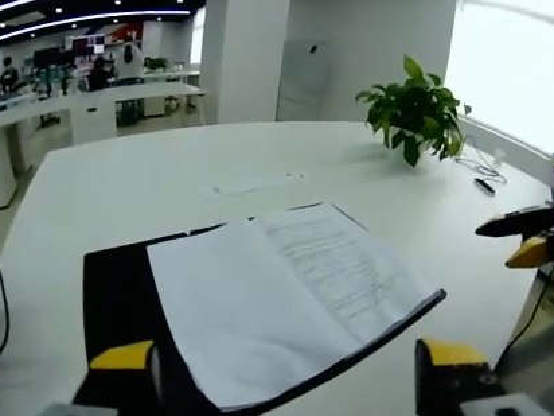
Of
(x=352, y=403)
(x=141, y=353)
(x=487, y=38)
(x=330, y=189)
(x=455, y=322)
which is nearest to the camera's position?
(x=141, y=353)

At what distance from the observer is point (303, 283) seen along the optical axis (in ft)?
1.241

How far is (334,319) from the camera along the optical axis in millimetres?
324

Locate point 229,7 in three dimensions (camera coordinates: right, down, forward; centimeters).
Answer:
(-48.9, -198.1, 227.0)

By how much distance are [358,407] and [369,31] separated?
3.252 m

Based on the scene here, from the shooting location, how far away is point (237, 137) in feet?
3.270

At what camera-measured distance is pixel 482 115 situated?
190.4 cm

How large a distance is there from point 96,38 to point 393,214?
5352 millimetres

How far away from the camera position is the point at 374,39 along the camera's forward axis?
2511 millimetres

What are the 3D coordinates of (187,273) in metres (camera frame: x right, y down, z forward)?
(-0.127, 0.092, 0.380)

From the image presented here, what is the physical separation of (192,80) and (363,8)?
378.8cm

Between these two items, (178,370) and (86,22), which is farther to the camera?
(86,22)

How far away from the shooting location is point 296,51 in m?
3.295

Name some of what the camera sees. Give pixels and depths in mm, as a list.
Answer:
- folder (124, 283): 349 mm
- potted plant (412, 121): 835 mm

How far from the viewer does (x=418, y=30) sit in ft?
6.849

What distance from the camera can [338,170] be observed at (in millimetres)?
809

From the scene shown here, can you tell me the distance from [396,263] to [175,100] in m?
5.425

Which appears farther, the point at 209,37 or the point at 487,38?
the point at 209,37
